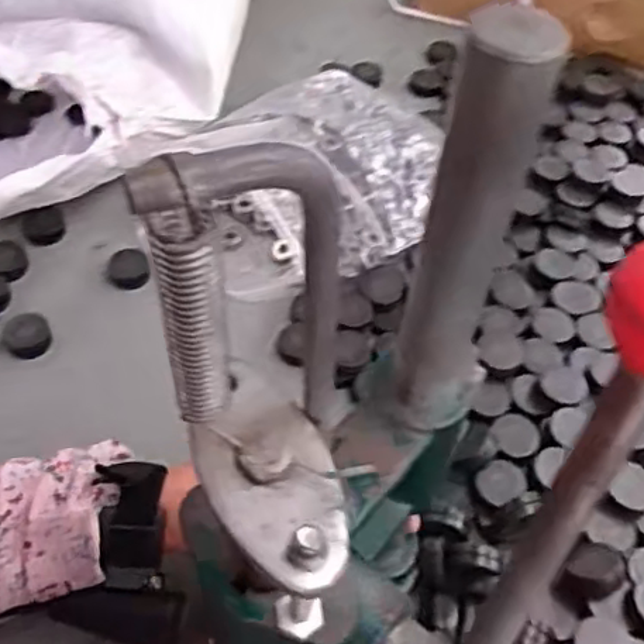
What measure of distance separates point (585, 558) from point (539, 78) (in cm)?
36.3

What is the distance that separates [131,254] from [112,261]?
0.055 feet

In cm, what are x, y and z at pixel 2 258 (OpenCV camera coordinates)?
(-25.8, -5.3, 62.5)

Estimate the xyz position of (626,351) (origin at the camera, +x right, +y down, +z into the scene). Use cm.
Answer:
(7.2, 0.6, 19.0)

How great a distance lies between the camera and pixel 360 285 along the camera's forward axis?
628 millimetres

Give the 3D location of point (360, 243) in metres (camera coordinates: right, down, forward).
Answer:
(0.031, -0.068, 0.660)

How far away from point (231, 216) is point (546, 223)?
0.275 m

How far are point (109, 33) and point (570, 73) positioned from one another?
1.513ft

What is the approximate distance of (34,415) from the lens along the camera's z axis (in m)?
0.560

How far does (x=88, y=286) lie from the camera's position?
62.2 centimetres

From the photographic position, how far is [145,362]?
586 millimetres

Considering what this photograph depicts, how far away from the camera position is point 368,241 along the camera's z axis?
26.01 inches

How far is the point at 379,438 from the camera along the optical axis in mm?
330

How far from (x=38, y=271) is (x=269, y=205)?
0.198m

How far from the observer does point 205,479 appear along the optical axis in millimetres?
225

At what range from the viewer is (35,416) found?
56.0cm

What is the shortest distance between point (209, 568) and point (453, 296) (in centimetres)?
12.9

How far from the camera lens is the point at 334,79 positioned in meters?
0.749
